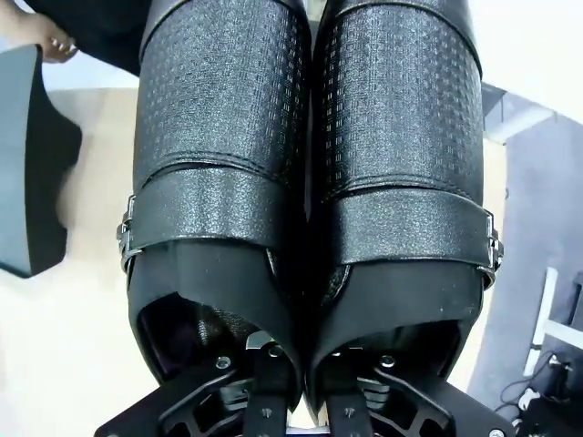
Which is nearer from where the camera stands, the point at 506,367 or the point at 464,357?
the point at 464,357

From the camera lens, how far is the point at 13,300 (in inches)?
13.38

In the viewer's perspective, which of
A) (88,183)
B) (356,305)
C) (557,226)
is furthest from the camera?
(557,226)

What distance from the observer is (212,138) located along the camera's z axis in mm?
100

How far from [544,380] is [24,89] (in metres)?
1.849

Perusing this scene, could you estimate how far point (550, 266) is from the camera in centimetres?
108.3

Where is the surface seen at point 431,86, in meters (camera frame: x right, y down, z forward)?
(0.047, -0.047, 0.099)

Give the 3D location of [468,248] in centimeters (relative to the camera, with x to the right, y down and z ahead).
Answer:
(5.4, 0.7, 9.1)

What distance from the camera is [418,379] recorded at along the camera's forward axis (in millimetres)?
87

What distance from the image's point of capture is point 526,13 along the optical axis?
313 mm

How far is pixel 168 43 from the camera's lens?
105 mm

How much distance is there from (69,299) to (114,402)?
0.457 ft

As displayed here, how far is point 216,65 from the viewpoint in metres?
0.102

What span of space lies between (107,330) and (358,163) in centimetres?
35.7

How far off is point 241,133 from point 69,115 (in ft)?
1.251

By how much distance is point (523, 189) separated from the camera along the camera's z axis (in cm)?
109.6

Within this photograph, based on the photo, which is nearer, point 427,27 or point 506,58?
point 427,27
